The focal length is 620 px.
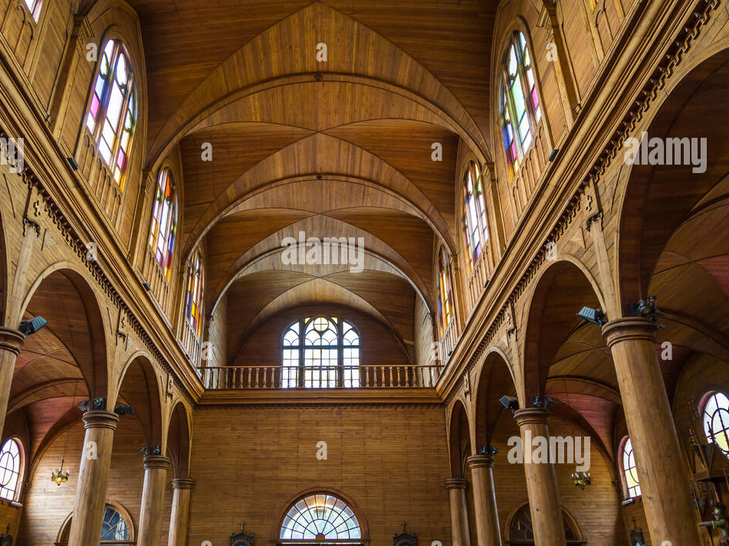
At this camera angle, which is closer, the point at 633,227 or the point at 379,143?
the point at 633,227

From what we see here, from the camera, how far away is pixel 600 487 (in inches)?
773

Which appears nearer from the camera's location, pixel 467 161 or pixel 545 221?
pixel 545 221

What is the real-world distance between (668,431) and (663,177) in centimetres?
293

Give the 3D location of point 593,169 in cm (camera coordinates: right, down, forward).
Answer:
(302, -136, 843)

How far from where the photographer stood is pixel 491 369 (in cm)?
1431

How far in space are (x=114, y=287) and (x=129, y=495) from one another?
10938 mm

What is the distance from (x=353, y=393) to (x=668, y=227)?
12.5m

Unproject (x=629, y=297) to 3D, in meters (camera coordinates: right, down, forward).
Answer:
(3.20, 0.30, 7.73)

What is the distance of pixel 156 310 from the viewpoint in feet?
44.5

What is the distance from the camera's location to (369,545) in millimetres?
17351

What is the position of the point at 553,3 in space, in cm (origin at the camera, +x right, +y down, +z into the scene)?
(303, -434, 1029)

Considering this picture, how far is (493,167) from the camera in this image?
1369 cm

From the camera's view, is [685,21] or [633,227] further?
[633,227]

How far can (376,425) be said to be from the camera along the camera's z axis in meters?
18.8

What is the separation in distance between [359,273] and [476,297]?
9.19 meters

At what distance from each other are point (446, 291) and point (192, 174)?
27.3 ft

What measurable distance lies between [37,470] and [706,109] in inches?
822

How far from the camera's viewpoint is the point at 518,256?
36.6ft

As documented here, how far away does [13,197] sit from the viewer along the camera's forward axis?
7.60m

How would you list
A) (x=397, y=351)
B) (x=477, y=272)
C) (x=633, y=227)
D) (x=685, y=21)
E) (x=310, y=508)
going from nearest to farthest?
(x=685, y=21) < (x=633, y=227) < (x=477, y=272) < (x=310, y=508) < (x=397, y=351)

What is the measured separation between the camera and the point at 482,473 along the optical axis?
595 inches

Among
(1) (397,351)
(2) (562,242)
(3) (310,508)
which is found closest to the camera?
(2) (562,242)
